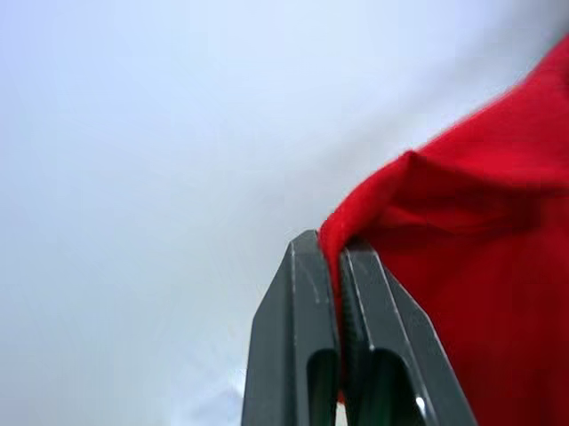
Depth reading at the surface at <449, 234>? (Unit: millimetres) Answer in a sentence. It's roughly 99mm from the lens.
What is the Euclidean distance between the surface at <449, 234> and the surface at <378, 377>? (Unit: millimetres) Tell me briefly. 54mm
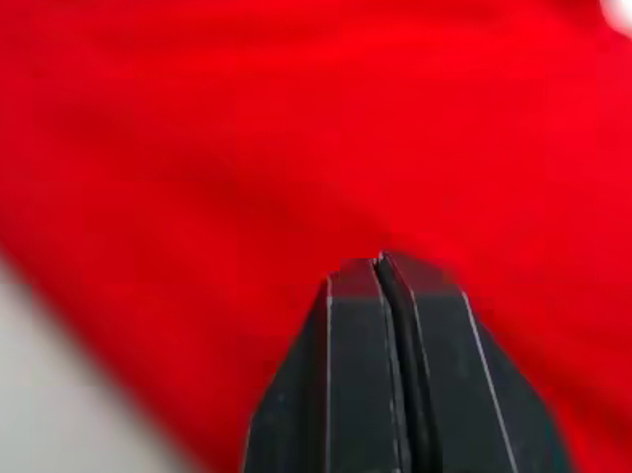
Depth reading at the surface at <472, 339>? (Unit: millimetres) Answer in a sentence. It's roughly 67mm from the lens.
What is the Euclidean distance between the surface at <360, 321> and the surface at <440, 308>? (Unit: millimetres) Tell me briefly. 9mm
